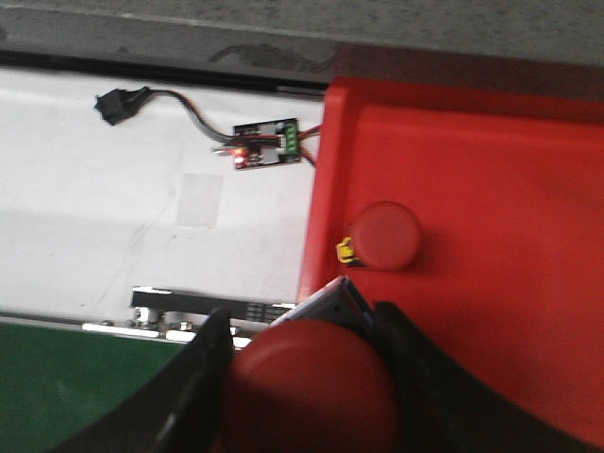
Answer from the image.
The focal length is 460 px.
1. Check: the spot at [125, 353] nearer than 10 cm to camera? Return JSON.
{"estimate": false}
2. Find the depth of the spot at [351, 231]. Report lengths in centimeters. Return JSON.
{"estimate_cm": 25.1}
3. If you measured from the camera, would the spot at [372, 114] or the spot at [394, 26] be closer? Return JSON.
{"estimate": "spot at [394, 26]"}
